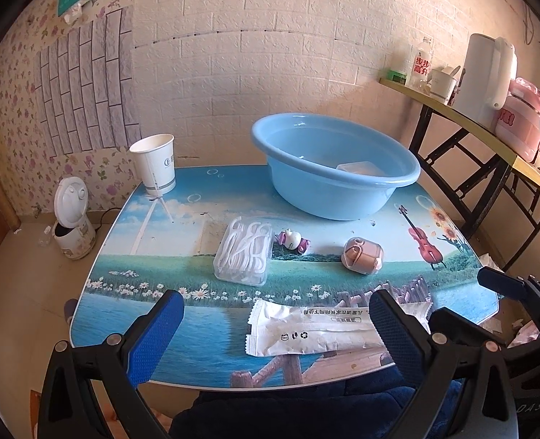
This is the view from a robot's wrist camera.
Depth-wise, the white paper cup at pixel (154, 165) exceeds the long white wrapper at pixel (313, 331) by 12.6cm.
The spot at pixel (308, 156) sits 41.3cm from the camera.
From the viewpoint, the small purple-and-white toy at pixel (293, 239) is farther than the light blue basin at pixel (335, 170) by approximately 3.5cm.
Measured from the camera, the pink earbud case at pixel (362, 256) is 22.3cm away.
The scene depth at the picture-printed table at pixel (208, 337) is 17.4cm.
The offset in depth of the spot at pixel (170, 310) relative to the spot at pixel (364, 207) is -18.1cm.
